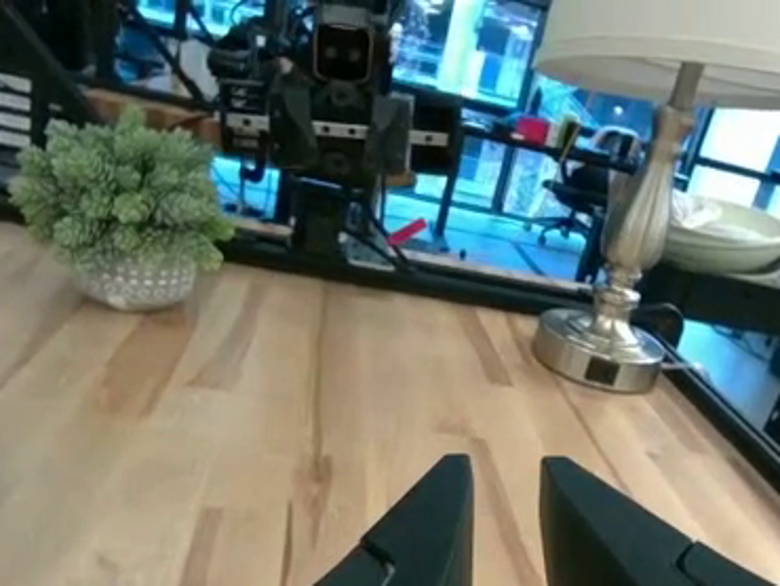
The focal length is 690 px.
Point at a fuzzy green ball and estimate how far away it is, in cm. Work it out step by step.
Location: (114, 199)
Opposite edges: (122, 114), (122, 260)
Size in the image = 260 - 114 = 146 px
Physical size ≈ 11.0 cm
Depth = focal length · physical size / size in the image = 690 · 11.0 / 146 = 52.0 cm
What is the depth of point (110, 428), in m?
0.397
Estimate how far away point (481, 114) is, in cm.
450.9
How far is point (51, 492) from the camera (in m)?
0.337
